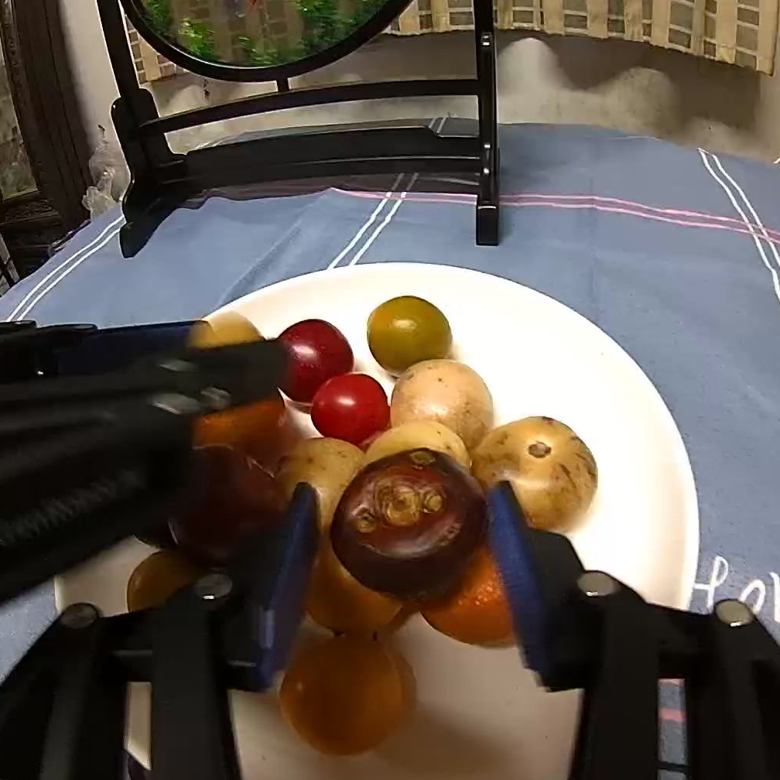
Moving the glossy round red tomato @ (x=350, y=408) and the dark fruit @ (x=410, y=517) only sideways so that one eclipses the other as seen from the camera, which gets eclipsed, the glossy round red tomato @ (x=350, y=408) or the dark fruit @ (x=410, y=517)? The glossy round red tomato
If the camera fired its flash, would the dark fruit @ (x=410, y=517) catch less of that light than the glossy round red tomato @ (x=350, y=408)? No
